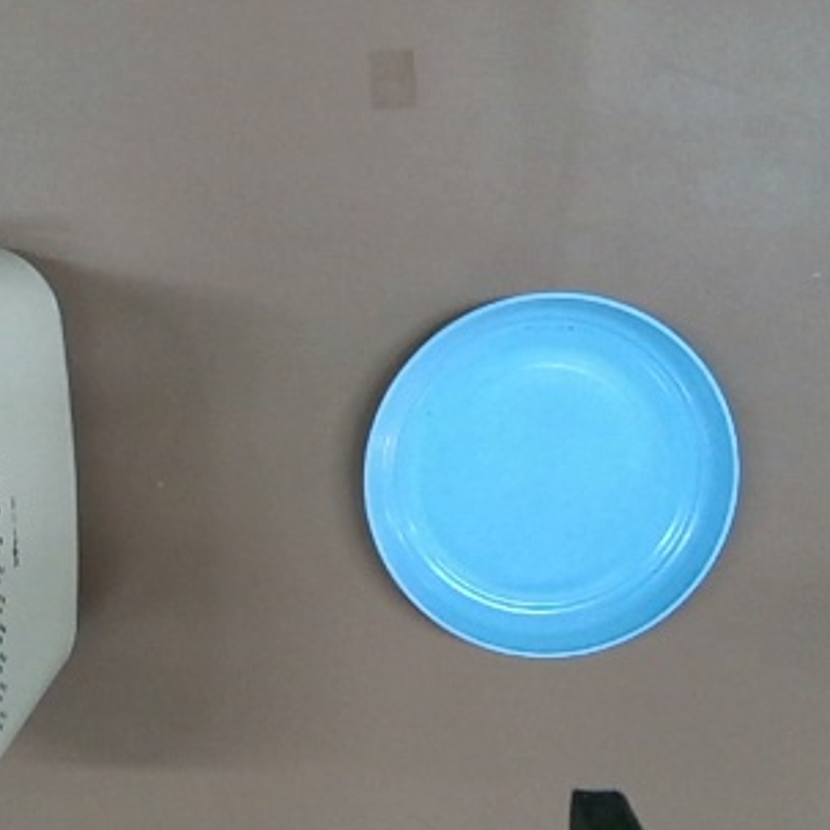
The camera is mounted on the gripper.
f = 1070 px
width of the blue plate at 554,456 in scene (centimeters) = 20
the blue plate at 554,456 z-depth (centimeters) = 58
